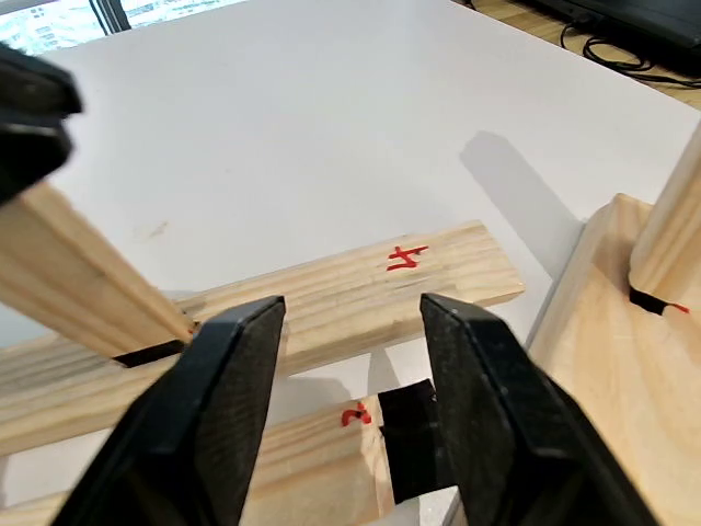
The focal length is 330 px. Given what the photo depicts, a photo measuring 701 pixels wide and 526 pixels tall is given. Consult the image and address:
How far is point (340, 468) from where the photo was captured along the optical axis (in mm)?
106

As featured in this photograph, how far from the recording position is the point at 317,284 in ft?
0.489

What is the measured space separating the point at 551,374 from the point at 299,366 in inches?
3.74

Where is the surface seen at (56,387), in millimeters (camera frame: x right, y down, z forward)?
(-116, 42, 131)

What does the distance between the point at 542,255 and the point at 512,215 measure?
0.104 feet

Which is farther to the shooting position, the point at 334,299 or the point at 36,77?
the point at 334,299

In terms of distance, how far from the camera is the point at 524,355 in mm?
65

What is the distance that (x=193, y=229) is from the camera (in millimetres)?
191

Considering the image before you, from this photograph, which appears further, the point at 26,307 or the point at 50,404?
the point at 50,404

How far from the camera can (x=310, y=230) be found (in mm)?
189

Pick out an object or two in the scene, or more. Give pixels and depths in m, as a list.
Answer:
- seat board (613, 351): 0.124 m

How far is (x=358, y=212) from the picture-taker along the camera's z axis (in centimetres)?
19.8

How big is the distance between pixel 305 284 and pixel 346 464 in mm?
74

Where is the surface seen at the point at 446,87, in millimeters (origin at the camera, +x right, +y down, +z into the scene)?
(82, -165, 282)

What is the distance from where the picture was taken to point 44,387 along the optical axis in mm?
132

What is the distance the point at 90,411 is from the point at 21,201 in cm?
9.0

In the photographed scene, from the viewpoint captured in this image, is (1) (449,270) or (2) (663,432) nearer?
(2) (663,432)

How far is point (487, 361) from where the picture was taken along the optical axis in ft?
0.211
